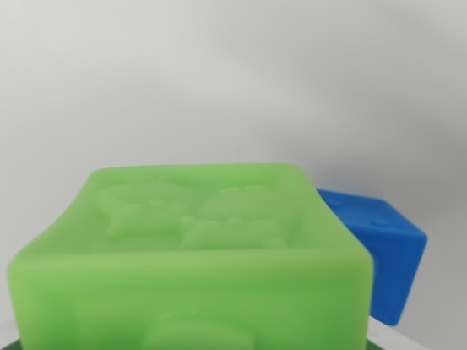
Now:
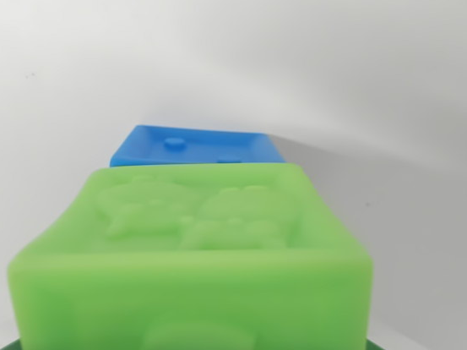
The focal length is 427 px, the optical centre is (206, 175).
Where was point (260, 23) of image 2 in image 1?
[392, 133]
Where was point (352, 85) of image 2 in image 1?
[443, 177]
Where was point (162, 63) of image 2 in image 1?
[325, 151]
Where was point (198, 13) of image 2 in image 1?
[354, 123]
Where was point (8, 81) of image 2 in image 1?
[224, 152]
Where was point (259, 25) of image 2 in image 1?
[391, 135]
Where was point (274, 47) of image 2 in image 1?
[398, 149]
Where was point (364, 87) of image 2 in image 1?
[450, 179]
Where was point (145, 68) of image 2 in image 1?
[313, 153]
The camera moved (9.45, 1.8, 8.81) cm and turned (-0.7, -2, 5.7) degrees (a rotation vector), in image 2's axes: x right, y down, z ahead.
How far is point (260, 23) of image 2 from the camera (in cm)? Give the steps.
In image 1: (392, 133)
Lens distortion: small
Corrected for the turn = (392, 133) rotated by (0.7, 2, -5.7) degrees = (405, 108)
Shift in x = 405 − 260 = 145 px
Pixels from centre = 405 − 206 = 199 px
Depth = (focal length × move right − pixels from centre × move ahead) / shift = (427 × 9.45 − 199 × 8.81) / 145 = (4035.15 − 1753.19) / 145 = 2281.96 / 145 = 15.7 cm
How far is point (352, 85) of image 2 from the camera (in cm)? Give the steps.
In image 1: (443, 177)
Lens distortion: small
Corrected for the turn = (443, 177) rotated by (0.7, 2, -5.7) degrees = (462, 147)
Shift in x = 462 − 352 = 110 px
Pixels from centre = 462 − 206 = 256 px
Depth = (focal length × move right − pixels from centre × move ahead) / shift = (427 × 9.45 − 256 × 8.81) / 110 = (4035.15 − 2255.36) / 110 = 1779.79 / 110 = 16.2 cm
